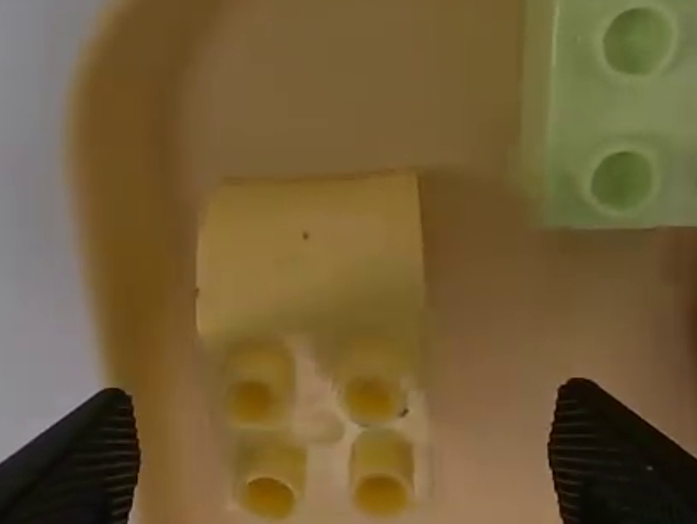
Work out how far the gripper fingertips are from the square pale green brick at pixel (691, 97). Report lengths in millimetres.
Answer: 62
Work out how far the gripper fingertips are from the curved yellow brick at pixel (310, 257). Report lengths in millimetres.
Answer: 25
